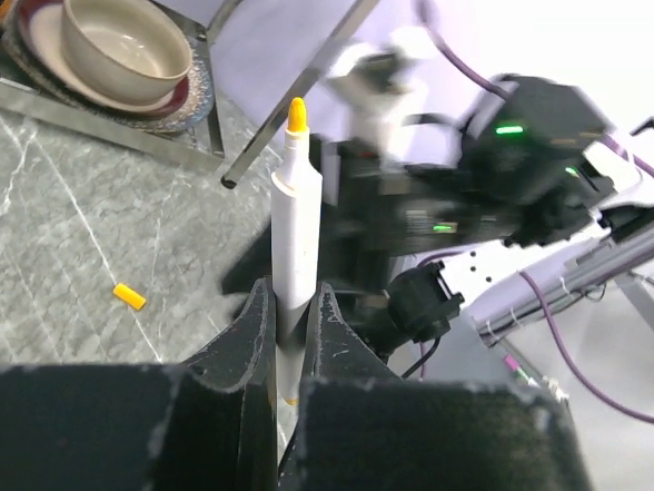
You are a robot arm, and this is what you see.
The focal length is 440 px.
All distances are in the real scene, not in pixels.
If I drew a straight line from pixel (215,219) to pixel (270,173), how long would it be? 18.3cm.
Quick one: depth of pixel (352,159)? 24.6cm.
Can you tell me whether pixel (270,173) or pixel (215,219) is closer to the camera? Pixel (215,219).
